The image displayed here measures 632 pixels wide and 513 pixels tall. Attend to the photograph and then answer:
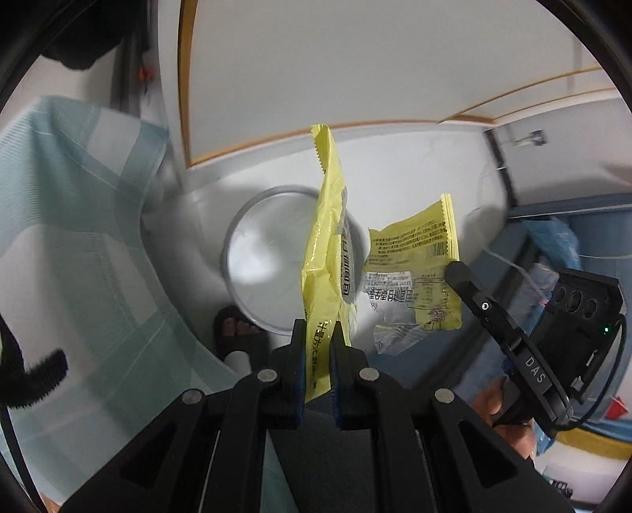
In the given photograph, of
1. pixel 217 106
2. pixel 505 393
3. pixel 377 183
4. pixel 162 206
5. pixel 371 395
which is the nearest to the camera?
pixel 371 395

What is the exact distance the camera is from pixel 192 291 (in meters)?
0.438

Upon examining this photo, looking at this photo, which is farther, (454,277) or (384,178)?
(384,178)

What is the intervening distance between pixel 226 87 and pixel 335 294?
0.230 m

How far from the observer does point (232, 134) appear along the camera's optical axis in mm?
302

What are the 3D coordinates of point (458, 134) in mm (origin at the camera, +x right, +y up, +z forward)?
(658, 623, 852)

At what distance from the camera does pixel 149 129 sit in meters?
0.184

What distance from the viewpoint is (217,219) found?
1.507 ft

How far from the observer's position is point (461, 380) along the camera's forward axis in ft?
1.240

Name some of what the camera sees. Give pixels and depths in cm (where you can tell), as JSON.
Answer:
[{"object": "light blue checked mat", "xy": [71, 245]}, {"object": "yellow snack wrapper", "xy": [325, 252], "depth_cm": 11.1}, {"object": "round grey trash bin", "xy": [273, 257]}]

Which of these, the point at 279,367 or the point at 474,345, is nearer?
the point at 279,367

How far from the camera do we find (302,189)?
29.5 cm

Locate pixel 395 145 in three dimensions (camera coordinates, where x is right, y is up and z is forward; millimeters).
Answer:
(251, 387, 664)

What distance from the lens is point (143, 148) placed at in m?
0.191

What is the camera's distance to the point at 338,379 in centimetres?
7.8

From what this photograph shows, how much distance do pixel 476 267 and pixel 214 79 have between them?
925 millimetres

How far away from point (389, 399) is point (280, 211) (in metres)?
0.289

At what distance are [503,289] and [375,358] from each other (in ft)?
1.356
